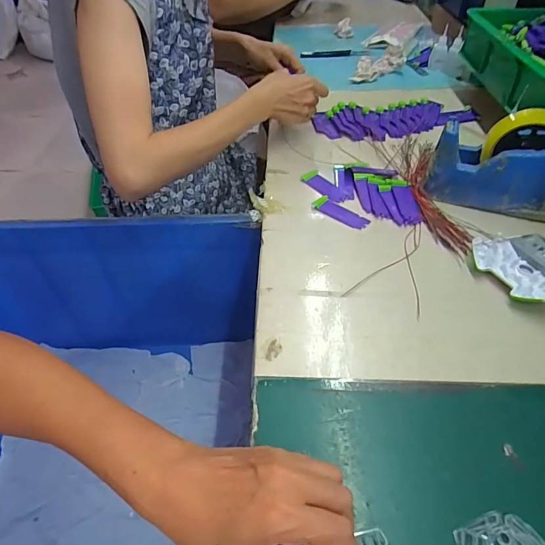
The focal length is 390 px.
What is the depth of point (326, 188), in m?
0.571
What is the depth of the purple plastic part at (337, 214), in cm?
53.5
